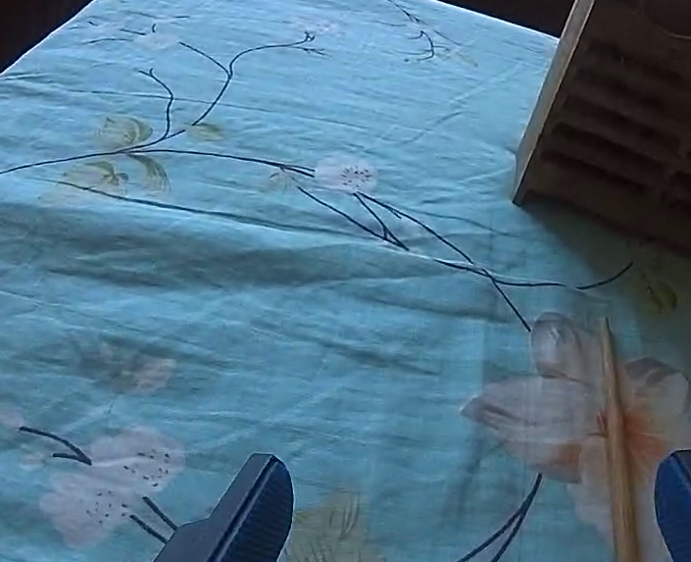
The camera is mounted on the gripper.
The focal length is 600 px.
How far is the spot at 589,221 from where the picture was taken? 30.4 centimeters.
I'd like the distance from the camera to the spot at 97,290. 20.8 centimeters.
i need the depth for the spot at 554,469 18.8 centimeters.
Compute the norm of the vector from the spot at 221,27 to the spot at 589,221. 27.8 centimeters.
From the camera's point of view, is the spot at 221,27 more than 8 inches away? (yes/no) Yes.
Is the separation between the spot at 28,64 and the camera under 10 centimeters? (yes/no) No.
